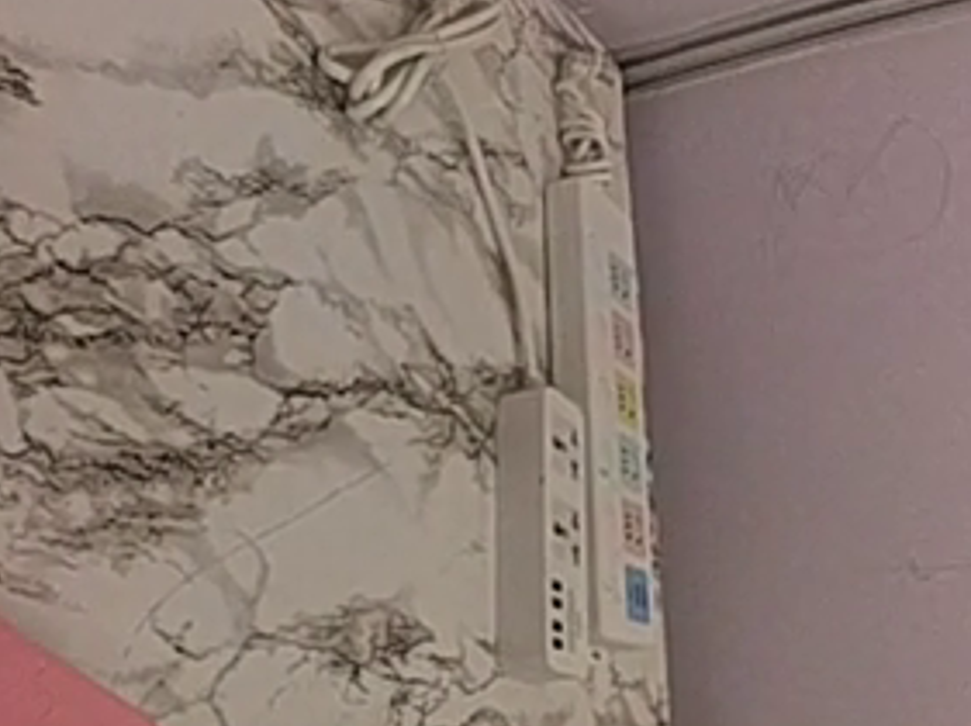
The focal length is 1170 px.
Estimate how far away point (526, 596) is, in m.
0.61
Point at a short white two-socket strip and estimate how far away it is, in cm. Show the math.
Pixel: (544, 551)
Endpoints: (539, 388), (545, 675)
Size in the image = √((545 - 539)² + (675 - 388)²) = 287 px
Physical size ≈ 15.8 cm
Distance from the camera = focal length · physical size / size in the image = 1170 · 15.8 / 287 = 64.4 cm
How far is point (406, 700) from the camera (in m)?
0.53
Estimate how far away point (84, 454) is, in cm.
37.7
